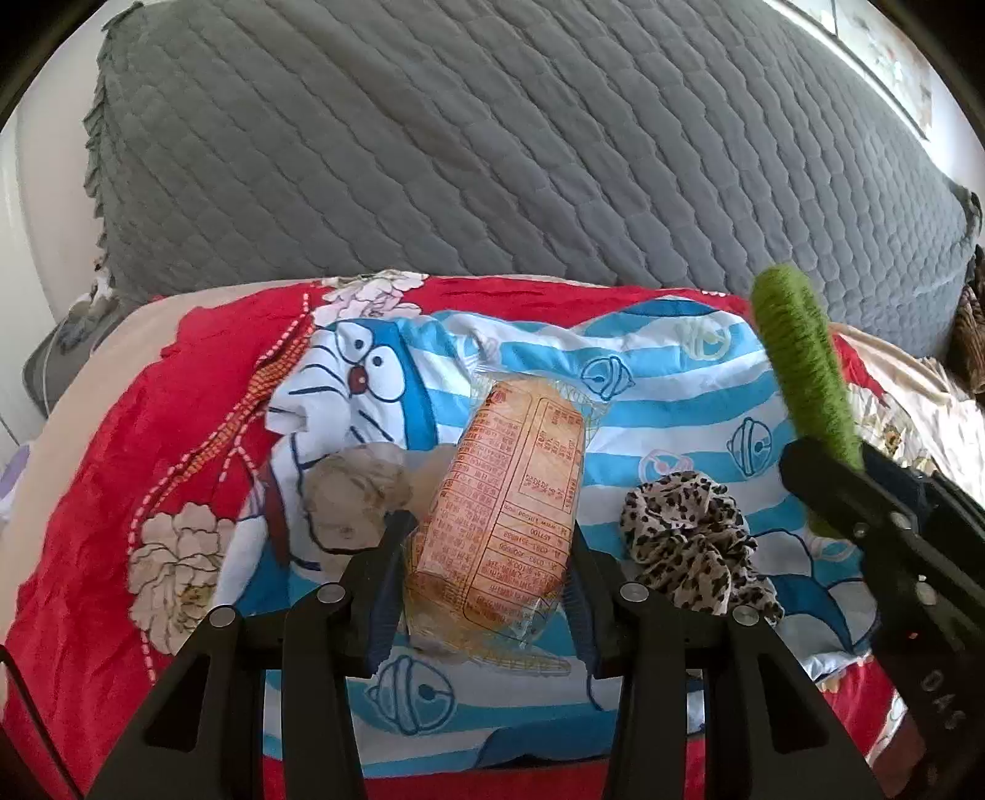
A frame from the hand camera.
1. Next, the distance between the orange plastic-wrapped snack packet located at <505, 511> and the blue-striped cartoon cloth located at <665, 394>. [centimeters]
~18 centimeters
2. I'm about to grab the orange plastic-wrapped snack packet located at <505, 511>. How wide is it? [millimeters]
~41 millimeters
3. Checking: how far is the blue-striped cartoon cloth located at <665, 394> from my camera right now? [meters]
~0.24 meters
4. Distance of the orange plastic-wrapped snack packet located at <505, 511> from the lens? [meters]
~0.10 meters
